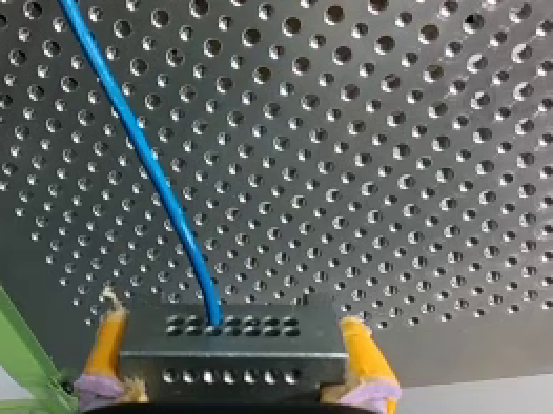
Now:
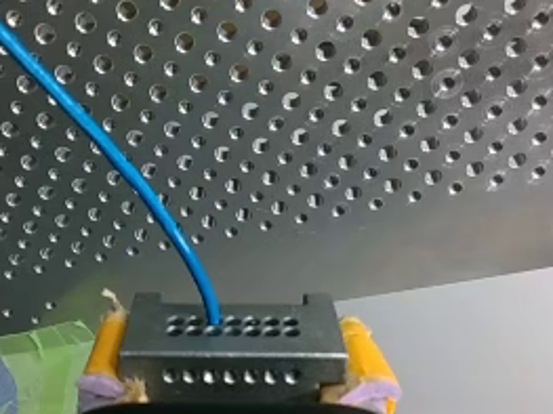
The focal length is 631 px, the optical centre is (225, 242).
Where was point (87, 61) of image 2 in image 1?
[252, 204]
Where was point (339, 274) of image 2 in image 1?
[440, 363]
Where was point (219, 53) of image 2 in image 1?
[360, 202]
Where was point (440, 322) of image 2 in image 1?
[524, 402]
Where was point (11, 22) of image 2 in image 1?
[198, 176]
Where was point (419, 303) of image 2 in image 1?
[506, 386]
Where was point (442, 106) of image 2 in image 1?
[542, 244]
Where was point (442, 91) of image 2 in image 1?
[543, 234]
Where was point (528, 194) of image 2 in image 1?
out of view
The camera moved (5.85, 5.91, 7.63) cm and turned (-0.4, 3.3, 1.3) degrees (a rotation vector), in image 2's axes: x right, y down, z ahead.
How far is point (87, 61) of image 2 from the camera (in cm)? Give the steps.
Match in image 1: (252, 204)
Lens distortion: small
Corrected for the turn = (252, 204) rotated by (0.4, -3.3, -1.3) degrees = (215, 199)
Parallax in y = 199 - 61 = 138 px
Pixels from centre = 199 - 242 = -43 px
Depth = (focal length × move down - pixels from centre × move ahead) / parallax = (631 × 5.91 - (-43) × 7.63) / 138 = (3729.21 - (-328.09)) / 138 = 4057.3 / 138 = 29.4 cm
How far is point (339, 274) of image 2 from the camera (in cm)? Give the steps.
Match in image 1: (440, 363)
Lens distortion: small
Corrected for the turn = (440, 363) rotated by (0.4, -3.3, -1.3) degrees = (403, 352)
Parallax in y = 352 - 274 = 78 px
Pixels from centre = 352 - 242 = 110 px
Depth = (focal length × move down - pixels from centre × move ahead) / parallax = (631 × 5.91 - 110 × 7.63) / 78 = (3729.21 - 839.3) / 78 = 2889.91 / 78 = 37.1 cm
